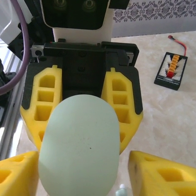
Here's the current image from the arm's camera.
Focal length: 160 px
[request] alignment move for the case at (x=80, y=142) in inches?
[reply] Left 0.1 inches, up 0.7 inches
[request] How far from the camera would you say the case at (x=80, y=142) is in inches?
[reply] 3.1 inches
